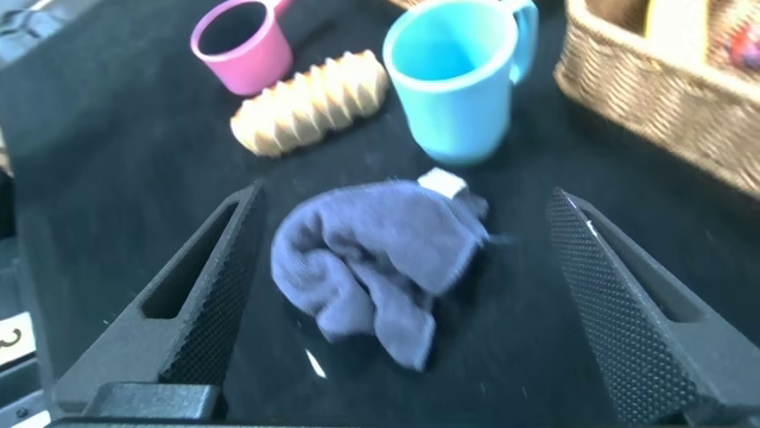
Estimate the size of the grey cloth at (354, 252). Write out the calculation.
Real size ≈ 11.9 cm
Edge pixels: (279, 226), (453, 286)
Apparent size = √((453 - 279)² + (286 - 226)²) = 184 px
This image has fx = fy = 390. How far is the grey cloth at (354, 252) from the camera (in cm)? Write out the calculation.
Depth = focal length × real size / apparent size = 390 × 11.9 / 184 = 25.2 cm
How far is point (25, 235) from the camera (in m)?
0.410
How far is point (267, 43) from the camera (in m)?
0.369
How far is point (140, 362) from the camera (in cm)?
7.0
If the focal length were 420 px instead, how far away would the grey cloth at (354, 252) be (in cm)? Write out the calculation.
Depth = focal length × real size / apparent size = 420 × 11.9 / 184 = 27.2 cm
